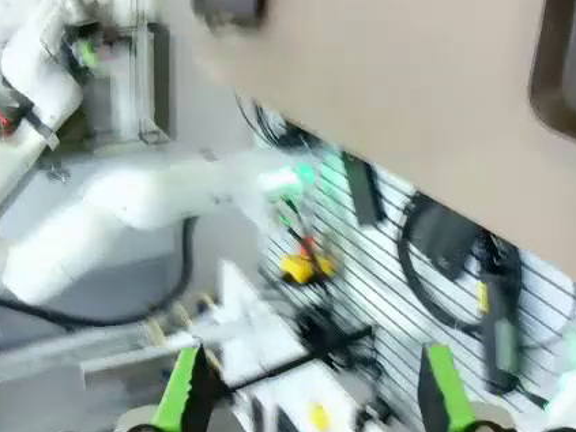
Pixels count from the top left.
Question: Depth ordering question: pixel (481, 76) in front of pixel (113, 368) relative to the camera? (yes/no)
Answer: yes

Question: How far is pixel (169, 63) from where the picture was taken?
Answer: About 413.4 centimetres from the camera.

Question: What's the depth to pixel (529, 172)?
Answer: 41.9 centimetres, roughly.

Question: Is pixel (352, 375) nearer to the point the photo was taken from than pixel (96, 166)? (yes/no)
Answer: yes

